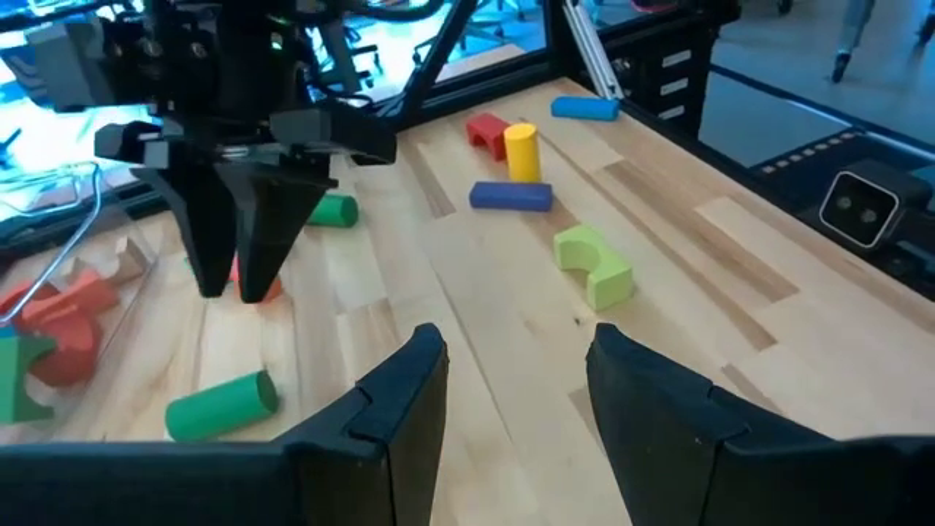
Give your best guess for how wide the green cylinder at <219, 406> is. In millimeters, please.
32 millimetres

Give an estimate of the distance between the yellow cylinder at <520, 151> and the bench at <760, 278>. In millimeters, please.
223 millimetres

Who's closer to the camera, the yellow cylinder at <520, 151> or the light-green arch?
the light-green arch

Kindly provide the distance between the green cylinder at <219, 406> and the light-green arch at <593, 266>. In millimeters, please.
274 millimetres

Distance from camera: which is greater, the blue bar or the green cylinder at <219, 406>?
the blue bar

